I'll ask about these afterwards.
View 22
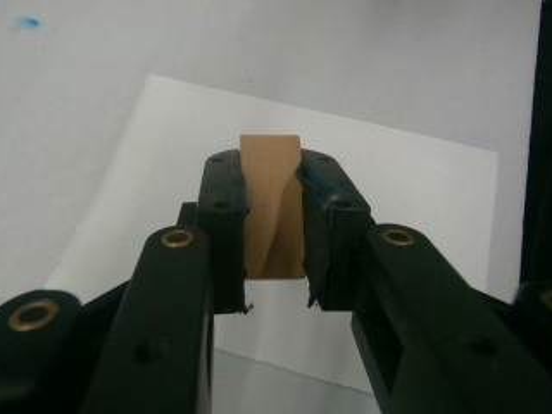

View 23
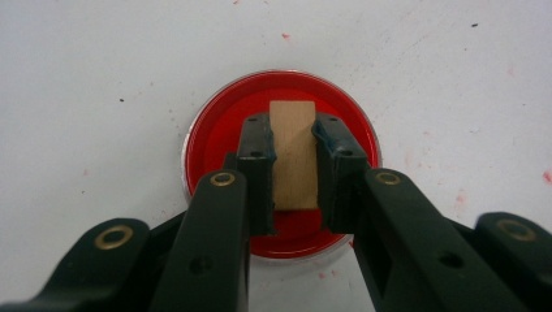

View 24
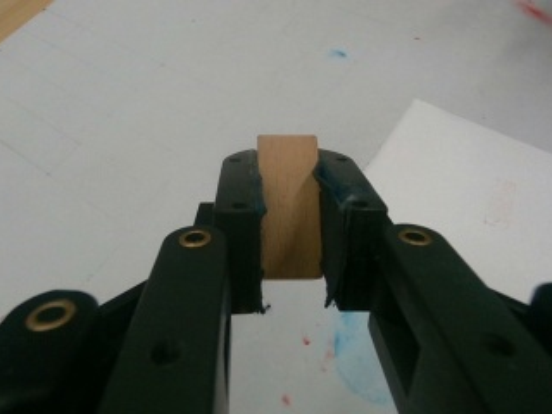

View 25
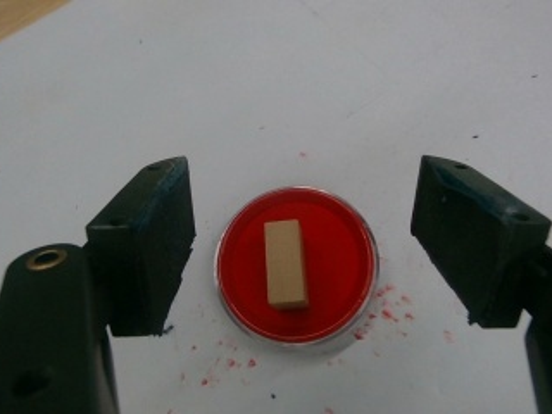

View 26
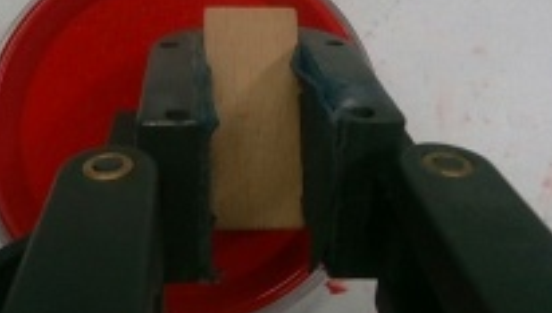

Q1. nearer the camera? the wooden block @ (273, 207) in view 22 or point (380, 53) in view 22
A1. the wooden block @ (273, 207) in view 22

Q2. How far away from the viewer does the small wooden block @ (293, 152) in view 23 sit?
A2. 101 mm

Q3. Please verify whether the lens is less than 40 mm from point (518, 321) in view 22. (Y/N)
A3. N

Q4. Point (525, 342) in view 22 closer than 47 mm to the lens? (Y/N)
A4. N

